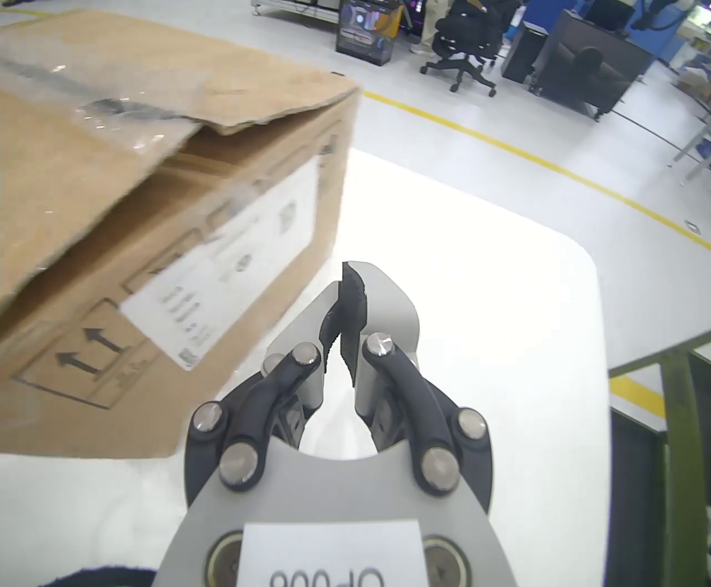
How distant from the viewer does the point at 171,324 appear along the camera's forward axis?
12.1 centimetres

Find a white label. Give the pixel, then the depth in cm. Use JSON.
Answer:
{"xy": [221, 266], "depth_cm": 13.3}

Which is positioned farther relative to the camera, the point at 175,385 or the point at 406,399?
the point at 175,385

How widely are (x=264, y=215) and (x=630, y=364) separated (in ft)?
2.826

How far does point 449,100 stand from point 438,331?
2.411 metres

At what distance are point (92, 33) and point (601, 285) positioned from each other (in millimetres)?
1772

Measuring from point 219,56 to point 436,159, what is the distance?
5.376 ft

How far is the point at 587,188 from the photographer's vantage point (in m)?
1.634

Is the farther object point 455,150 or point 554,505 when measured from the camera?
point 455,150

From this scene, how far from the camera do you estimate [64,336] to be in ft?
0.261

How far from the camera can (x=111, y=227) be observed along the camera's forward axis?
91mm

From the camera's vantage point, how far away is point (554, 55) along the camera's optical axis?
6.977 ft

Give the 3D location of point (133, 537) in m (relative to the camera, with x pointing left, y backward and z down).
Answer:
(0.139, -0.159, 0.166)

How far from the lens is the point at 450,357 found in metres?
0.253

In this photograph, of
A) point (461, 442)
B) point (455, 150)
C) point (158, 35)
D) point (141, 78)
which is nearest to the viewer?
point (461, 442)

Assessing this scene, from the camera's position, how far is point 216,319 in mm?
153

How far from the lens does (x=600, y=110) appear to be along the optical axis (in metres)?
2.237

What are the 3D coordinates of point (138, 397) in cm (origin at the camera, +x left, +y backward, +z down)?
(9.9, -12.5, 5.4)
